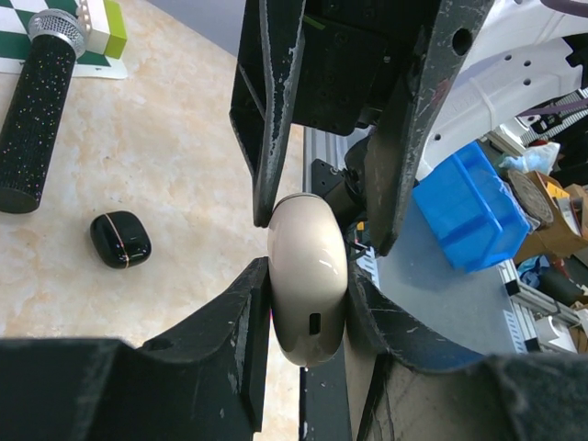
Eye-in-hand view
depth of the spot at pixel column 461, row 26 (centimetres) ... 13.8
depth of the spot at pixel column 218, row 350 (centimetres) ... 6.8
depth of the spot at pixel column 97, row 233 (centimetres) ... 34.6
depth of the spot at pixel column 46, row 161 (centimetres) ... 33.9
